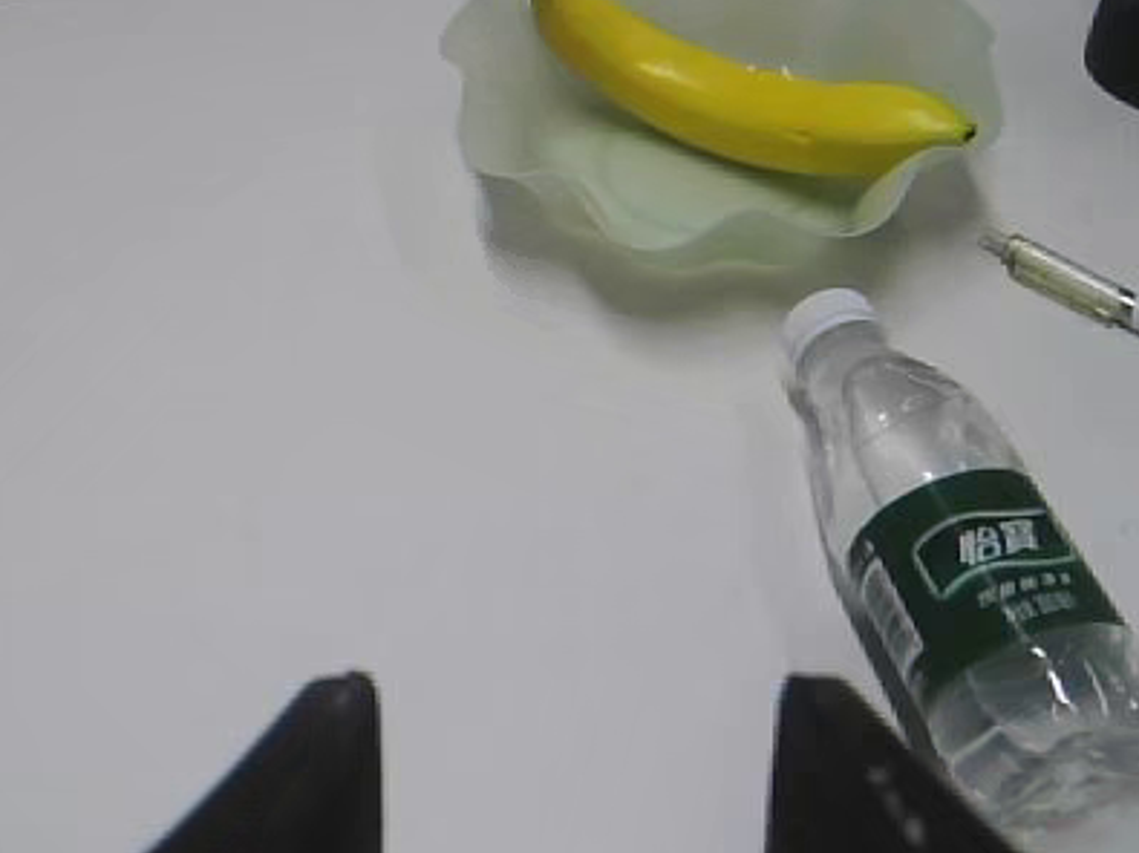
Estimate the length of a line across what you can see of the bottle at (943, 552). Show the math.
Actual size ≈ 17.4 cm
Opposite edges: (789, 318), (1104, 797)
Size in pixels = sqrt((1104 - 789)^2 + (797 - 318)^2) = 573 px
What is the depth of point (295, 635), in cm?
41.5
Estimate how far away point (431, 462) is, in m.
0.462
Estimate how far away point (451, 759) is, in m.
0.387
